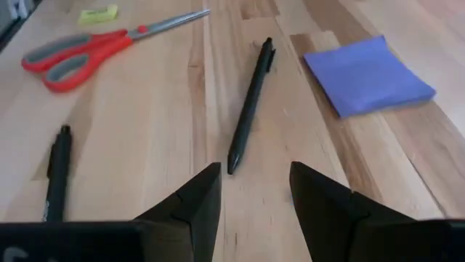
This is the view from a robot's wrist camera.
1. can u tell if the black pen at (x=267, y=53) is left or right of gripper
Reply in plain English.
Horizontally, the black pen at (x=267, y=53) is offset from the gripper to the right.
2. Which vertical adjustment, up or down in the camera picture, aims the jaws straight at the black pen at (x=267, y=53)? Reply in plain English.
To aim directly at the black pen at (x=267, y=53), the end effector must shift, in its own camera frame, up.
3. How much does the wrist need to advance for the fingertips to be even with the black pen at (x=267, y=53)? Reply in plain English.
Moving straight along its axis, the tool tip reaches the level of the black pen at (x=267, y=53) after 13.0 centimeters.
